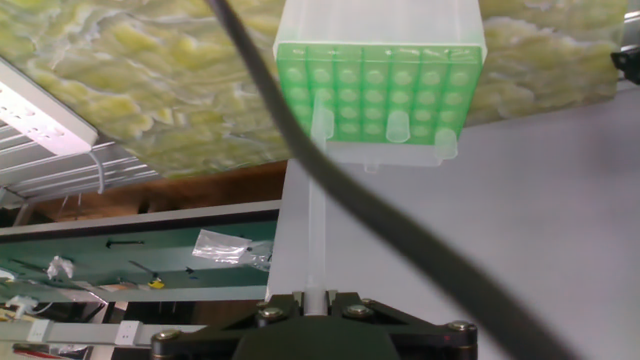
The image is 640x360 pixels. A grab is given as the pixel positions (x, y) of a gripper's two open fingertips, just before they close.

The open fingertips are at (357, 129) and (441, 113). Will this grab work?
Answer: Yes

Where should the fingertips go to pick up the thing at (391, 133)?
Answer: [[370, 120], [426, 120]]

